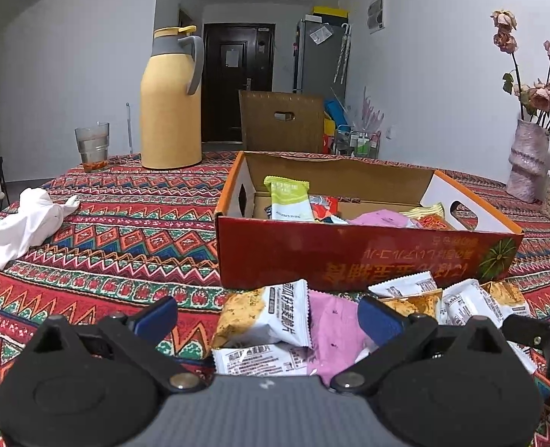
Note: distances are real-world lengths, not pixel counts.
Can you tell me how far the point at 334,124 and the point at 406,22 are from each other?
129.7cm

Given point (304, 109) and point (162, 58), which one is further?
point (304, 109)

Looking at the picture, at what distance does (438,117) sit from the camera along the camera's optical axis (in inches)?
49.80

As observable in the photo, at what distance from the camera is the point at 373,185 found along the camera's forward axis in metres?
0.433

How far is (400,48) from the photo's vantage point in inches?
61.21

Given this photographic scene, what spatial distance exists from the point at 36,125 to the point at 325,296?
3641 millimetres

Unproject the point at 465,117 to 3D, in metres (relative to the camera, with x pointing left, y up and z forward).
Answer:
(-0.894, 0.498, 1.041)

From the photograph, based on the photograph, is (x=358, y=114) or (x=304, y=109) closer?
(x=304, y=109)

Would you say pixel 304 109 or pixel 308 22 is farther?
pixel 308 22

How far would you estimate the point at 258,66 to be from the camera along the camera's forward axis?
4.237m

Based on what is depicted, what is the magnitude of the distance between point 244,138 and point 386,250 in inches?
40.25

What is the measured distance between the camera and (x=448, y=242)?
0.218 m

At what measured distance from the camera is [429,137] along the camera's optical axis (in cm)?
136.7

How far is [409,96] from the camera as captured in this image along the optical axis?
5.080 feet

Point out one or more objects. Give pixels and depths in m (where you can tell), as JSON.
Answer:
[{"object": "white rag", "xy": [24, 226]}, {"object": "glass", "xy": [93, 146]}, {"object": "open red box", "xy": [364, 256], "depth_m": 0.223}, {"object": "yellow jug", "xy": [171, 101], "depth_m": 0.504}, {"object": "counter", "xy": [130, 218], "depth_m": 0.347}]

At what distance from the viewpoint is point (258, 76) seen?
14.174 ft

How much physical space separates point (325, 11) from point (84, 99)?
280.7cm

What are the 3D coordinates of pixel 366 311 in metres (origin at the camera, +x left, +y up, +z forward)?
(-0.044, -0.042, 0.125)
